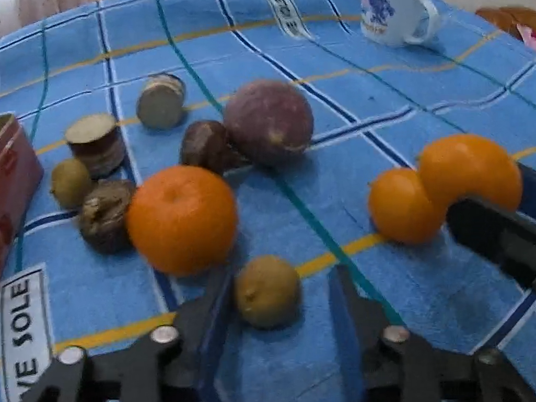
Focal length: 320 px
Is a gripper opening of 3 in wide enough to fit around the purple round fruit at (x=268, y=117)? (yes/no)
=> yes
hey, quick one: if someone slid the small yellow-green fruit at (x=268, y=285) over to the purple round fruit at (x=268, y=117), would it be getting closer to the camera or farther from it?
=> farther
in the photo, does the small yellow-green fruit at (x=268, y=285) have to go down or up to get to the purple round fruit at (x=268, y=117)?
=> up
